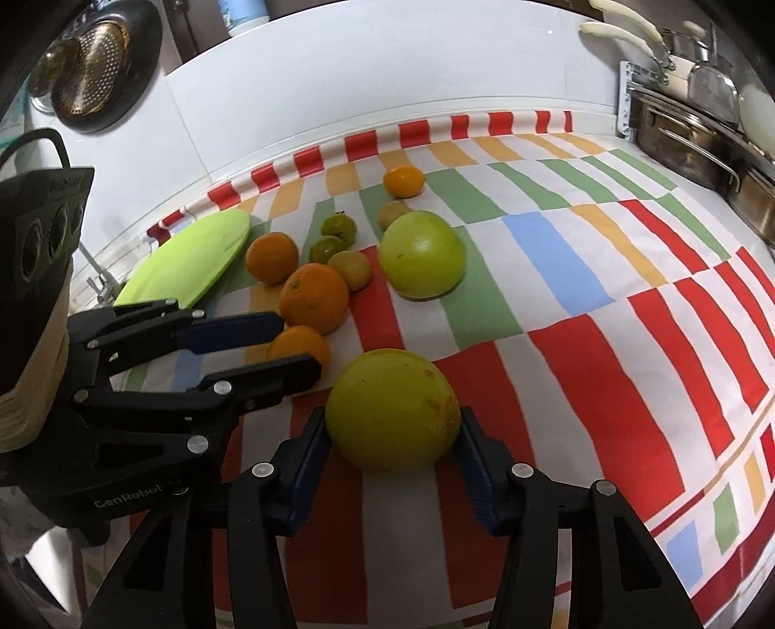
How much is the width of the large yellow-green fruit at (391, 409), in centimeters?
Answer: 4.4 centimeters
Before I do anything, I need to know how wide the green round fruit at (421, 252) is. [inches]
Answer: 1.8 inches
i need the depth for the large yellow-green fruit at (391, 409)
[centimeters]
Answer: 8.9 centimeters
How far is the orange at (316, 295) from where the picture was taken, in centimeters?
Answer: 15.5 centimeters
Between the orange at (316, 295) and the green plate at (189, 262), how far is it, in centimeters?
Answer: 23.5 centimeters
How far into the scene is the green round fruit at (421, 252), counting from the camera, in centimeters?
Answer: 14.8 centimeters
